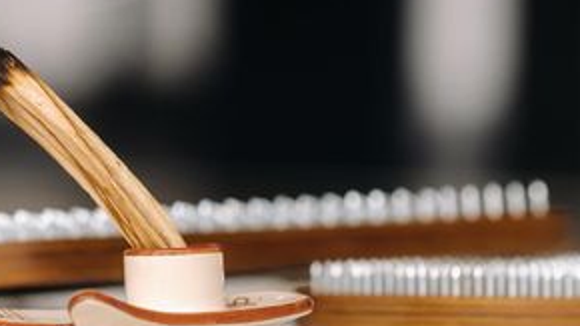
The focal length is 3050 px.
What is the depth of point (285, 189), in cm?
86.9
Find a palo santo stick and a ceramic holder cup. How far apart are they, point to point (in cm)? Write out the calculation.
Palo santo stick: at (67, 141), depth ≈ 65.1 cm
Ceramic holder cup: at (175, 279), depth ≈ 64.5 cm
Gap in the image plane ≈ 3.7 cm
Depth gap = 65.1 - 64.5 = 0.6 cm
Straight-line distance = √(gap in the image plane² + depth gap²) = √(3.7² + 0.6²) = 3.7 cm
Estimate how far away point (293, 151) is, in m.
0.87
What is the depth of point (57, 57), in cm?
87.5
